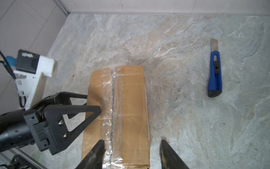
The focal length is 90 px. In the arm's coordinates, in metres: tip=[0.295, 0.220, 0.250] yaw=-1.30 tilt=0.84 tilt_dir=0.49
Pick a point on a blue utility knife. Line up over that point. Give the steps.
Blue utility knife: at (215, 76)
Where the gripper would land: (139, 138)
Gap right in the image ≈ 0.234 m
Gap up in the image ≈ 0.161 m
Image right, in the arm's axes = (cos(yaw), sin(yaw)) = (cos(-1.30), sin(-1.30)) = (0.267, -0.964)
Image up, in the arm's axes = (-sin(yaw), cos(yaw)) = (0.964, 0.267)
Move = gap right · image right + gap up · image up = 0.234 · (0.267, -0.964) + 0.161 · (0.964, 0.267) = (0.218, -0.183) m
Goal = tip + move = (0.295, 0.220) + (0.218, -0.183) = (0.513, 0.037) m
Length of the move = √(0.218² + (-0.183)²) = 0.285 m
Lined up before moving (within 0.02 m)? 0.285 ≥ 0.02, so no
